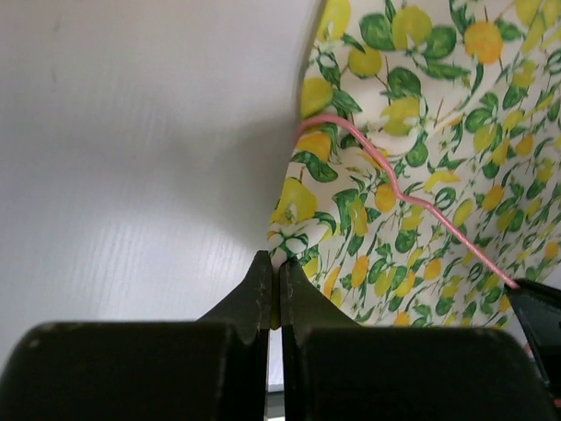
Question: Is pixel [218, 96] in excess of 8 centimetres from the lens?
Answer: Yes.

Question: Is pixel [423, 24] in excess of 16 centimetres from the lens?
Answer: Yes.

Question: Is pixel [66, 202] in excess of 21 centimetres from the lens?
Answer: No.

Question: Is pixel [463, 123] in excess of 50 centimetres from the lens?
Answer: No.

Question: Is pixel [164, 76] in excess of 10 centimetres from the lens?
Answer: Yes.

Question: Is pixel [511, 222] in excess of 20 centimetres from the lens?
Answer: Yes.

